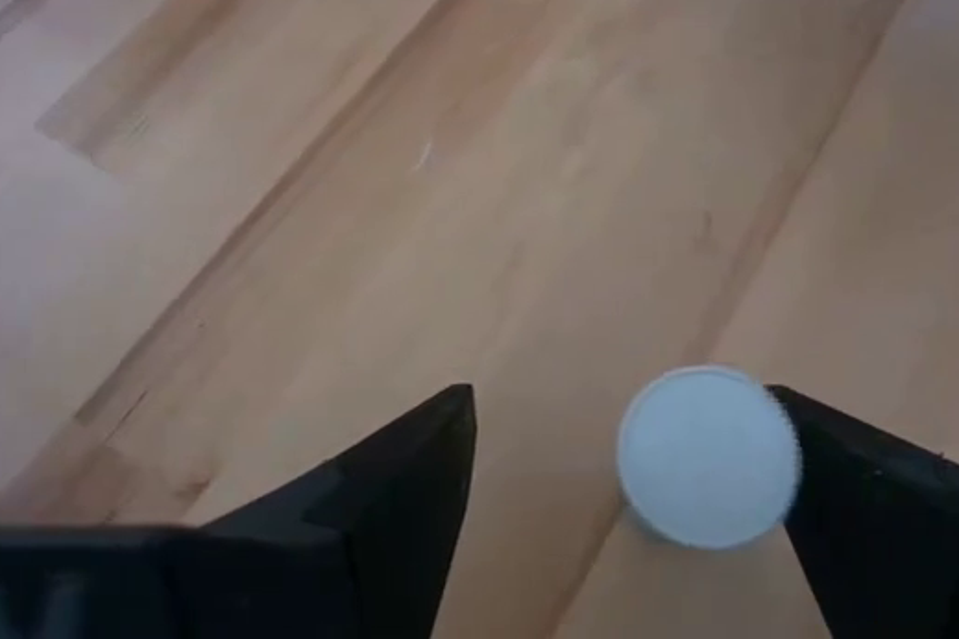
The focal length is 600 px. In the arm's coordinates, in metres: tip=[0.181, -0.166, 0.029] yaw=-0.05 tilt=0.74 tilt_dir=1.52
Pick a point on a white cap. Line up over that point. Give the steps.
White cap: pixel (706, 458)
Where the gripper would land: (622, 416)
Error right in the picture ≈ 0.012 m
Error up in the picture ≈ -0.009 m
Picture right, in the arm's axes = (cos(yaw), sin(yaw)) = (cos(-0.05), sin(-0.05)) = (0.999, -0.050)
Picture up, in the arm's axes = (-sin(yaw), cos(yaw)) = (0.050, 0.999)
Move = error right × picture right + error up × picture up = 0.012 × (0.999, -0.050) + (-0.009) × (0.050, 0.999) = (0.012, -0.010) m
Goal = tip + move = (0.181, -0.166) + (0.012, -0.010) = (0.193, -0.176) m
Length of the move = √(0.012² + (-0.010)²) = 0.016 m
Lined up before the move (within 0.02 m)? 0.016 < 0.02, so yes
